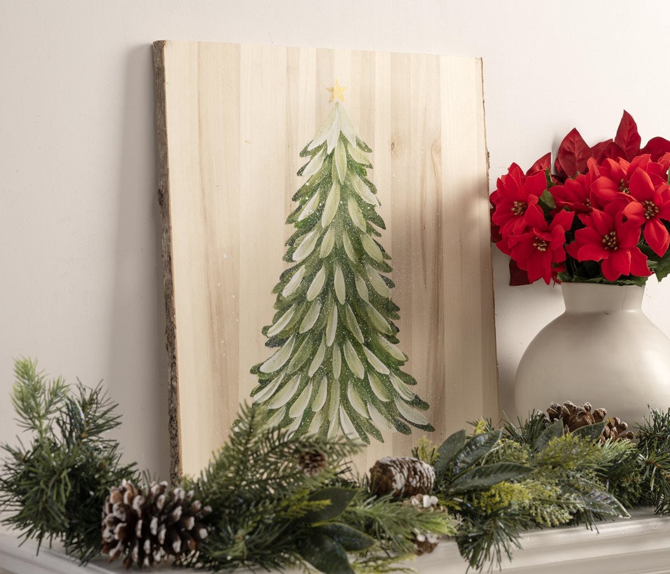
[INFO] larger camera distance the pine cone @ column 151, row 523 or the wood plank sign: the wood plank sign
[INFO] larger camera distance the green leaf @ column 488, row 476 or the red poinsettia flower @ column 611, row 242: the red poinsettia flower
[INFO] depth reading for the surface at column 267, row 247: 46.3 in
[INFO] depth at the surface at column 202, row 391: 44.6 in
